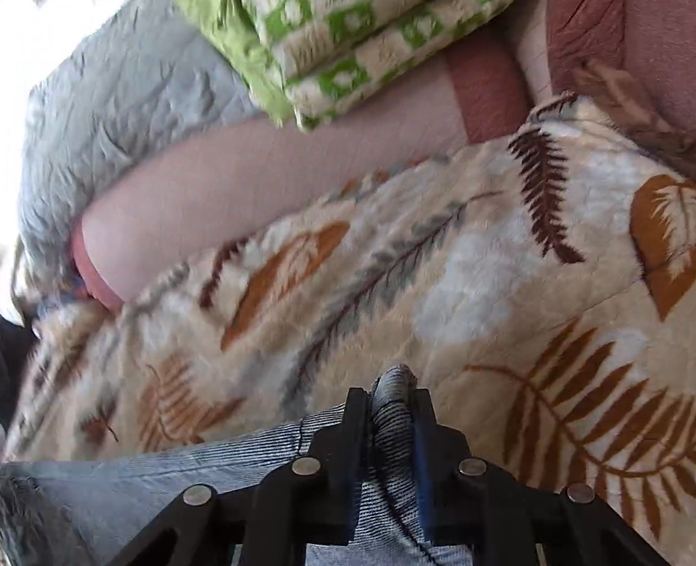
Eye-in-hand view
Seen from the camera, which is farther off, point (x=138, y=249) or point (x=166, y=389)? -> Point (x=138, y=249).
Seen from the camera, which is farther off, point (x=154, y=199) or point (x=427, y=340)? -> Point (x=154, y=199).
Seen from the camera, which is farther off, point (x=524, y=537) or point (x=371, y=34)? -> Point (x=371, y=34).
Say the depth of point (x=643, y=412). I need it in millimetres. -> 142 millimetres.
How far is point (x=427, y=340) located from point (x=138, y=249)? I need it in millimetres. -> 474 millimetres.
Calculate the distance from point (x=166, y=389) to point (x=154, y=199). I need it in millimetres. -> 274 millimetres.
